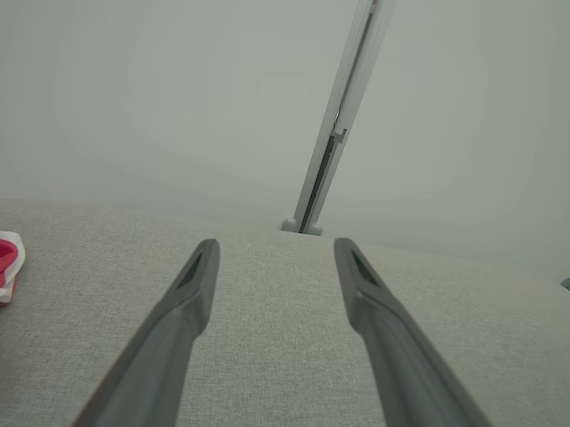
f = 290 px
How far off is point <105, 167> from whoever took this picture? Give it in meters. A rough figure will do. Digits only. 0.68
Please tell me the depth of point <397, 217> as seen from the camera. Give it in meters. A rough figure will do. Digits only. 0.85
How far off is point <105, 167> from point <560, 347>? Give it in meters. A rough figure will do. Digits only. 0.91
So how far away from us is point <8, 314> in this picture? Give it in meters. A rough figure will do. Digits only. 0.22
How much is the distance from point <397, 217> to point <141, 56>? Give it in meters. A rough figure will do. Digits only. 0.75
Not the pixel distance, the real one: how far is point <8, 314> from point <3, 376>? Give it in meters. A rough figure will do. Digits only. 0.06
